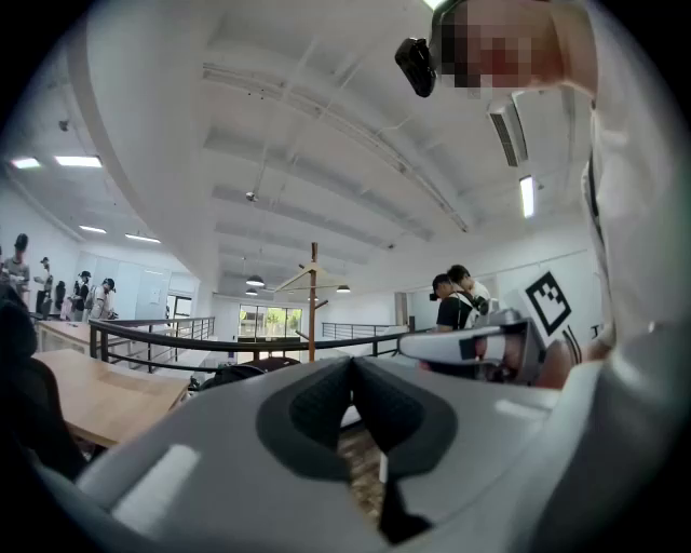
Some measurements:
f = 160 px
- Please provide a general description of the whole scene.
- The photograph shows a large, bright indoor space with white walls and a high white ceiling, seen through a wide-angle lens with a grey and black gripper in the foreground. A person in white stands close by on the right, and several other people are visible further away on both sides. Dark railings, a wooden table and an upright wooden stand are also in view.
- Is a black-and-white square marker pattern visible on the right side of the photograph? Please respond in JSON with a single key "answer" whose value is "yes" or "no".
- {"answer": "yes"}
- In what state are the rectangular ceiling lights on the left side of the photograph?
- The rectangular ceiling lights on the left are switched on.
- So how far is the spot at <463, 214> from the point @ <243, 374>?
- 4.40 m
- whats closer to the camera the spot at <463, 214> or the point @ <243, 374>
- The point @ <243, 374>
